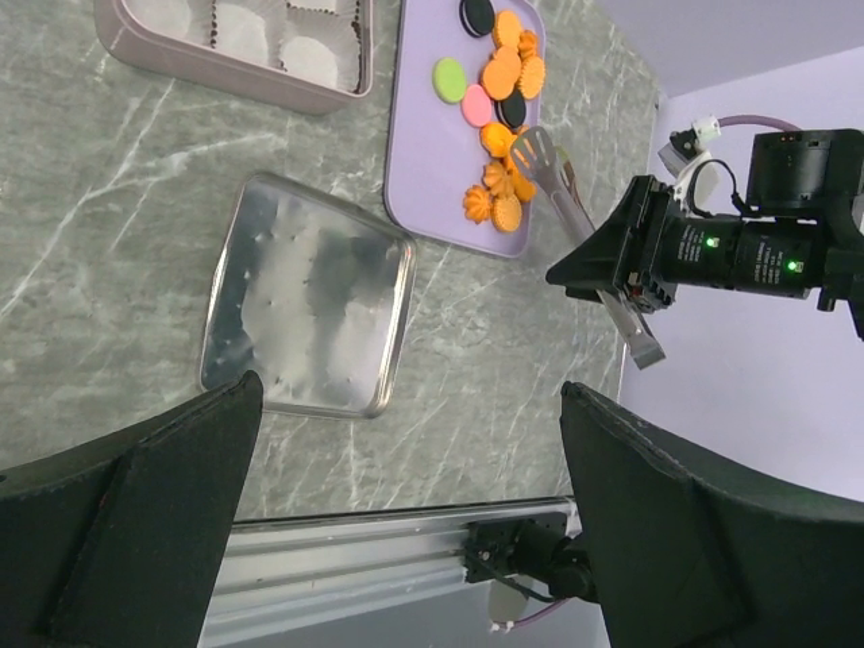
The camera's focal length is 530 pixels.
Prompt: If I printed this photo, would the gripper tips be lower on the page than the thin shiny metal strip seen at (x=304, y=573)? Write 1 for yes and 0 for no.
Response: 0.

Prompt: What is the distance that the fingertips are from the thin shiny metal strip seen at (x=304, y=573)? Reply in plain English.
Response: It's 15.4 inches.

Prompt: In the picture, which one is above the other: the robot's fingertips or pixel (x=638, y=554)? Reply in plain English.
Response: The robot's fingertips appear above pixel (x=638, y=554) in the picture.

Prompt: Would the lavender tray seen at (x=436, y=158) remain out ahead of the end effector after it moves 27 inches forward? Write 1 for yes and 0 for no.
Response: 0

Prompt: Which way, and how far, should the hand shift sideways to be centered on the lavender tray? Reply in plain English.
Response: 0.3 inches right to line up with the lavender tray.

